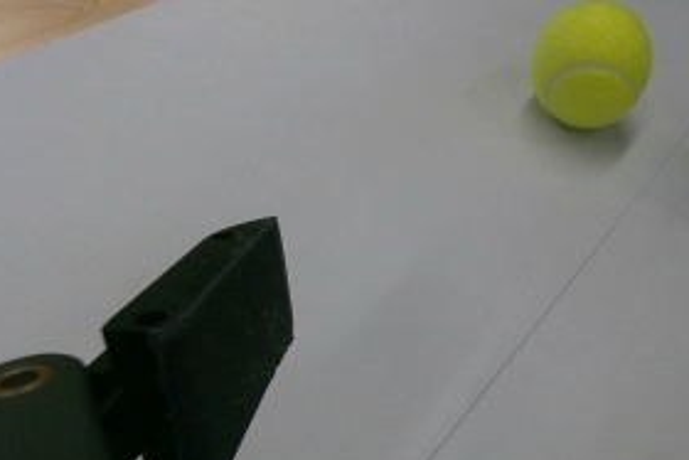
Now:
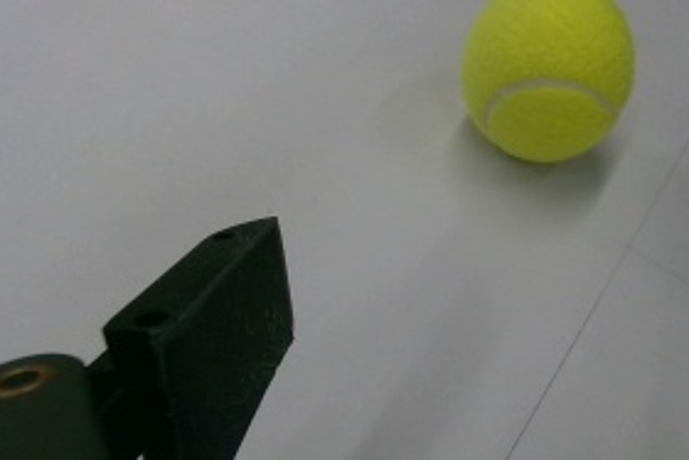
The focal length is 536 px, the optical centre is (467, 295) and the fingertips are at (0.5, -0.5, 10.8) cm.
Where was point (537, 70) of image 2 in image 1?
[586, 57]
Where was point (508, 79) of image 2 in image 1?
[566, 64]
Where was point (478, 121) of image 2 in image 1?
[541, 96]
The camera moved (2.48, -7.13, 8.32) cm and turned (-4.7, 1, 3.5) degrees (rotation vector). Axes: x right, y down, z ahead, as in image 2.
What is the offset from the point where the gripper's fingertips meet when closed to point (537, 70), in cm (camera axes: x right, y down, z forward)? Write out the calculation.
Same point in image 1: (586, 57)
Lens distortion: small
Without the rotation = (586, 57) rotated by (4.7, -1, -3.5) degrees = (564, -4)
Disparity in y = -4 − 70 = -74 px
Pixels from centre = -4 − 295 = -299 px
Depth = (focal length × move down − pixels from centre × move ahead) / disparity = (536 × (-7.13) − (-299) × 8.32) / (-74) = (-3821.68 − (-2487.68)) / (-74) = -1334 / (-74) = 18.0 cm
Right of the camera = (x − centre x) × depth / focal length = (537 − 467) × 18.0 / 536 = 2.4 cm
Down from the camera = (y − centre y) × depth / focal length = (70 − 295) × 18.0 / 536 = -7.6 cm
From the fingertips = (right, down, depth) − fingertips = (2.4, -7.6, 18.0) − (0.5, -0.5, 10.8) = (1.9, -7.1, 7.2) cm
Would closing now pinch that exact spot? no
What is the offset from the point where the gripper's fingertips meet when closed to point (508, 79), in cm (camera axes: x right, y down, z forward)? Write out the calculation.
Same point in image 1: (566, 64)
Lens distortion: small
Without the rotation = (566, 64) rotated by (4.7, -1, -3.5) degrees = (544, 5)
Disparity in y = 5 − 79 = -74 px
Pixels from centre = 5 − 295 = -290 px
Depth = (focal length × move down − pixels from centre × move ahead) / disparity = (536 × (-7.13) − (-290) × 8.32) / (-74) = (-3821.68 − (-2412.8)) / (-74) = -1408.88 / (-74) = 19.0 cm
Right of the camera = (x − centre x) × depth / focal length = (508 − 467) × 19.0 / 536 = 1.5 cm
Down from the camera = (y − centre y) × depth / focal length = (79 − 295) × 19.0 / 536 = -7.7 cm
From the fingertips = (right, down, depth) − fingertips = (1.5, -7.7, 19.0) − (0.5, -0.5, 10.8) = (1.0, -7.2, 8.2) cm
Would closing now pinch that exact spot? no
